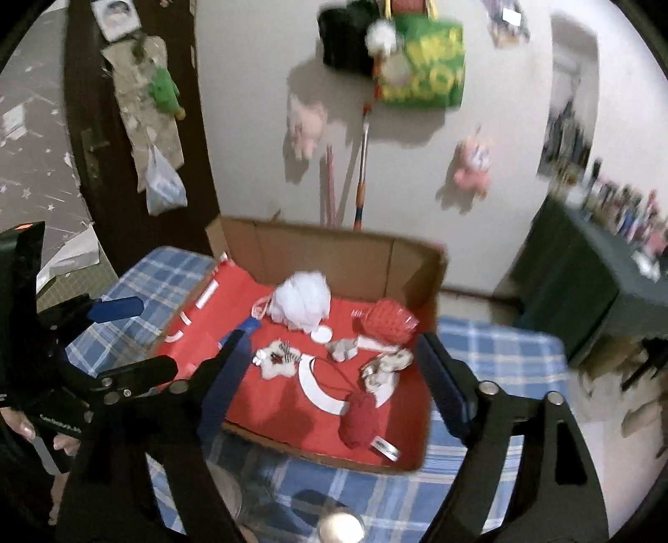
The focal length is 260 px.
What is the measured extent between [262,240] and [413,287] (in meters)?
0.245

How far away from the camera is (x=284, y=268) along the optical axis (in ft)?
1.395

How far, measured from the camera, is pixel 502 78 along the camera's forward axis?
2.139ft

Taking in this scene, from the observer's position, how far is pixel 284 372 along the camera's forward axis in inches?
12.47

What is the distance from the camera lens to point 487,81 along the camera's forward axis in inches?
27.21

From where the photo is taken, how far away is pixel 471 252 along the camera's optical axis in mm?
1207

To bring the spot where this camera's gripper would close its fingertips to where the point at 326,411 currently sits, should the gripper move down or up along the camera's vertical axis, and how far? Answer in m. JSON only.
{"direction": "down", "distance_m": 0.143}

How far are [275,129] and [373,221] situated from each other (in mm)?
685

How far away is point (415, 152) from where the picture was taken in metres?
1.008

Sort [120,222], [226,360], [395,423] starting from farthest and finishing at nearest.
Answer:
[120,222], [395,423], [226,360]

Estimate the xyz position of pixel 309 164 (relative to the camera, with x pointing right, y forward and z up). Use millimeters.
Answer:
(-113, 1204, 504)

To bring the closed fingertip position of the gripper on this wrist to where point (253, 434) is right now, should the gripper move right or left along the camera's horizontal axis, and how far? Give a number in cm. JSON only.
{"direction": "left", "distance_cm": 8.9}

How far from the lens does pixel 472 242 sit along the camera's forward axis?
46.11 inches

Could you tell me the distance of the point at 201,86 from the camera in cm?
104.3

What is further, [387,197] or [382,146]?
[387,197]

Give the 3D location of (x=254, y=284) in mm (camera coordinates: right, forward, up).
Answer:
(-143, 458, -33)

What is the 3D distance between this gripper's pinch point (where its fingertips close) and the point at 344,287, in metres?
0.287

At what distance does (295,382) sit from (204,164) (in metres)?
1.438

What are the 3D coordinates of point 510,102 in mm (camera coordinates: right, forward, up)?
(732, 704, 671)

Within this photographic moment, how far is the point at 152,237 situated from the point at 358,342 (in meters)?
1.185

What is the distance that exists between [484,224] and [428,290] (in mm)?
966

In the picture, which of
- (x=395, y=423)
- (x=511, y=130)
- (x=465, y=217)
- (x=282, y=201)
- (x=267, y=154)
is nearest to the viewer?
(x=395, y=423)

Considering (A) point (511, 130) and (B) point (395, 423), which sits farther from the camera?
(A) point (511, 130)

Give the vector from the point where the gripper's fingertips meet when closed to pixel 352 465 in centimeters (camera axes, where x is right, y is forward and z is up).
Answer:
(2.1, 8.3, -17.2)

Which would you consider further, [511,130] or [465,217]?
[465,217]

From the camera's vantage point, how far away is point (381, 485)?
0.208 meters

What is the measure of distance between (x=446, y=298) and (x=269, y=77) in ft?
5.003
